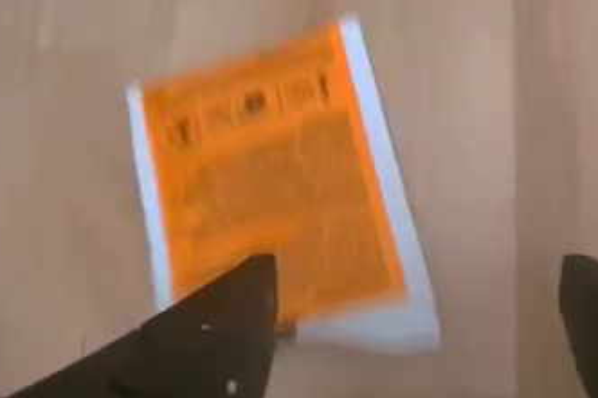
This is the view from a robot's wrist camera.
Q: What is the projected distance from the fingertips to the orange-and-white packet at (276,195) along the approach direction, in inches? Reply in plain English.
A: Along the gripper's pointing direction, the orange-and-white packet at (276,195) lies ahead of the fingertips by 1.2 in.
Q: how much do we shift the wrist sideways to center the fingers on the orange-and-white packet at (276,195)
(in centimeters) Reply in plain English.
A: The side offset from the fingertips to the orange-and-white packet at (276,195) works out to 3.3 cm left.
